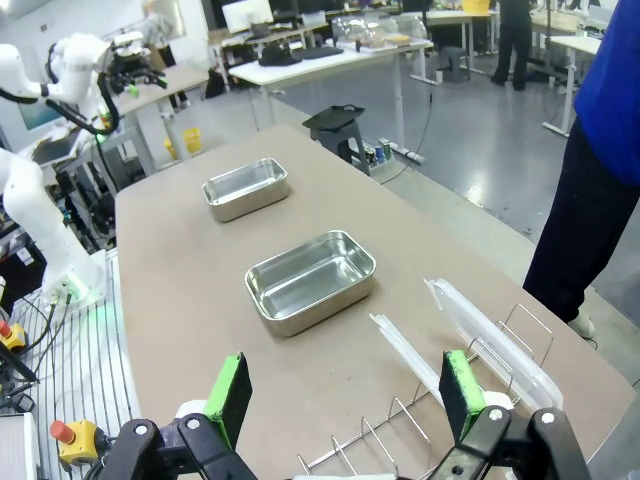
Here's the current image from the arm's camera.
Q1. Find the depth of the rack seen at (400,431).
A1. Looks like 390 millimeters.

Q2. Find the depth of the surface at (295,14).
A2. Looks like 4425 millimeters.

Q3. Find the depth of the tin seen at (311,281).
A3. Looks like 603 millimeters.

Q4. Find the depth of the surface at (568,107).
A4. Looks like 2486 millimeters.

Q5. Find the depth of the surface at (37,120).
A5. Looks like 2290 millimeters.

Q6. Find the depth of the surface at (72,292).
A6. Looks like 821 millimeters.

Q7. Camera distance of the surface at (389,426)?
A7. The surface at (389,426) sits about 398 millimeters away.

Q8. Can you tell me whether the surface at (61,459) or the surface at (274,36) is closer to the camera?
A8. the surface at (61,459)

